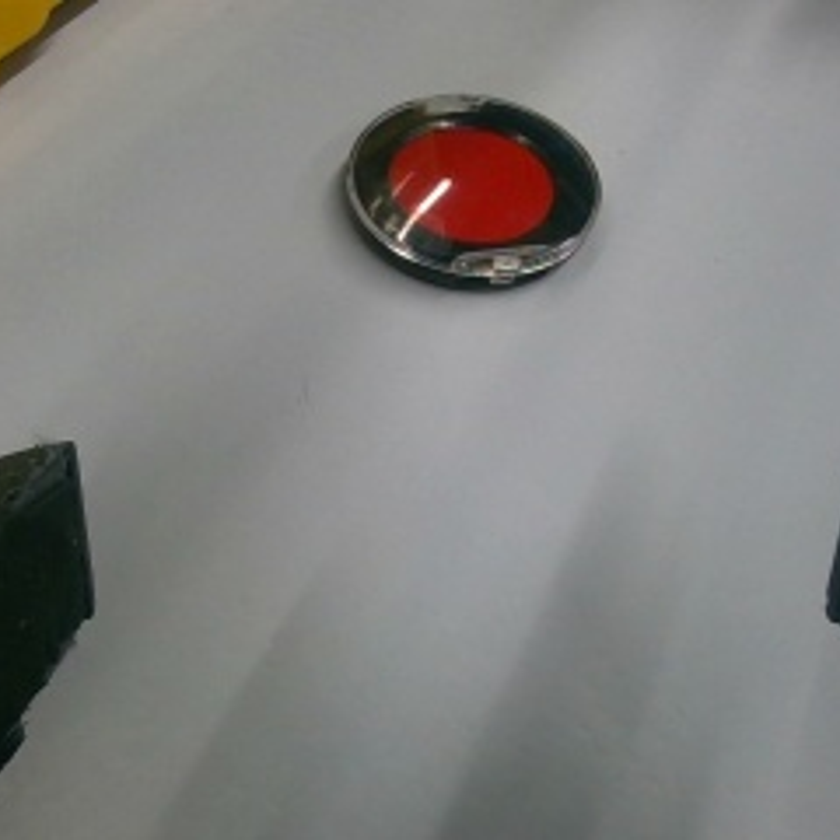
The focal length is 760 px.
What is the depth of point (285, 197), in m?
0.196
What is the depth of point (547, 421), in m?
0.166
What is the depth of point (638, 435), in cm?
16.5
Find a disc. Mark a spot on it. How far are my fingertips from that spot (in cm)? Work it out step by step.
Where the fingertips would meet: pixel (456, 470), depth: about 11.4 cm
Disc: pixel (474, 190), depth: about 18.9 cm
Forward = object depth - fingertip depth = 18.9 - 11.4 = 7.5 cm
Right of the fingertips: about 1.1 cm
Down from the fingertips: about -6.5 cm
Distance = sqrt(forward^2 + right^2 + down^2) = sqrt(7.5^2 + 1.1^2 + (-6.5)^2) = 10.0 cm
